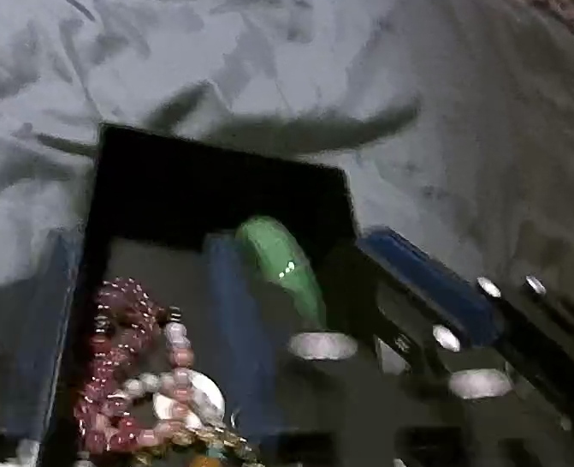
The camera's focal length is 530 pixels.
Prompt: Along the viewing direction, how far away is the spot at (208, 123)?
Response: ~29.2 centimeters

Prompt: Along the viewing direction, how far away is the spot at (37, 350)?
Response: ~7.7 centimeters

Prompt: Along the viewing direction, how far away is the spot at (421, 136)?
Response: ~36.9 centimeters

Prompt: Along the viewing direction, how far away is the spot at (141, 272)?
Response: ~24.9 centimeters

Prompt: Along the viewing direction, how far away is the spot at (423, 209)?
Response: ~34.1 centimeters

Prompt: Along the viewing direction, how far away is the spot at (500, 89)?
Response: ~48.0 centimeters

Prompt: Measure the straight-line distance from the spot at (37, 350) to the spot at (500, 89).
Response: ~49.9 centimeters

